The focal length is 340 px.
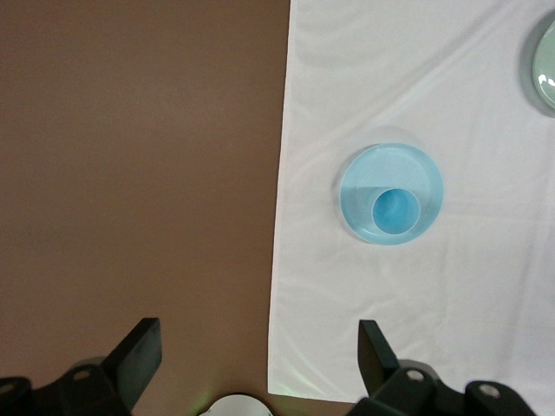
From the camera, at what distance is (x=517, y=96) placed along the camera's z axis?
0.57m

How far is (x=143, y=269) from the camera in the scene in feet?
2.14

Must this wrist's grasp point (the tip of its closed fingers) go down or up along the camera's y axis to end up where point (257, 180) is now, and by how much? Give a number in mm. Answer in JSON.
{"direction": "up", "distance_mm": 119}

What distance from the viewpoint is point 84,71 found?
1.915 feet

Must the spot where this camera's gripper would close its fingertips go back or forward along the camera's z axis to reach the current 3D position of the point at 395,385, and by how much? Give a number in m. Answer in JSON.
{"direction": "back", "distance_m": 0.063}

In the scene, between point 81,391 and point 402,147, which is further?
point 402,147

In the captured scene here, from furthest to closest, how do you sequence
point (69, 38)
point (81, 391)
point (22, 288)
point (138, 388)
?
point (22, 288)
point (69, 38)
point (138, 388)
point (81, 391)

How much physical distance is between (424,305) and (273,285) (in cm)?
29.7

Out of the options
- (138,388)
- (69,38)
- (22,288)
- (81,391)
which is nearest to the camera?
(81,391)

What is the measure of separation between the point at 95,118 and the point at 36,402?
1.984 feet

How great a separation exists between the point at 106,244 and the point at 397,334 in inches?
23.51

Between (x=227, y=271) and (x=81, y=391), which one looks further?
(x=227, y=271)

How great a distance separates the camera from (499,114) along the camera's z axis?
0.58 m

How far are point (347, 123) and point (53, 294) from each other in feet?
2.16

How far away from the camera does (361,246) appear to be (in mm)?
633

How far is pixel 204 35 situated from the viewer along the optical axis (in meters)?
0.57

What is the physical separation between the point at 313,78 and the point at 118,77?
341 mm

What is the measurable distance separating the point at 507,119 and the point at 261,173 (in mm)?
443

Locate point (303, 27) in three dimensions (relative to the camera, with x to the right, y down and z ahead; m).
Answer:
(0.039, -0.311, 0.563)

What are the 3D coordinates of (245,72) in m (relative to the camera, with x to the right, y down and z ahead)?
(-0.059, -0.241, 0.579)

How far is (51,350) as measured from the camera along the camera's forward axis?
0.69 metres

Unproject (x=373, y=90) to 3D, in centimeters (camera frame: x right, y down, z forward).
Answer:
(16.1, -21.0, 57.9)

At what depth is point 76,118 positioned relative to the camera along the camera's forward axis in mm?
599

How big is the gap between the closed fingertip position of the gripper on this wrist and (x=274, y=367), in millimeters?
582

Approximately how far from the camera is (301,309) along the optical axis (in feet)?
2.17

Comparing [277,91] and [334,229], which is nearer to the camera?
[277,91]

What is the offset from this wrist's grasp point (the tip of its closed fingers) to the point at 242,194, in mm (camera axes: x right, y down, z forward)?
(-59, -94, 455)
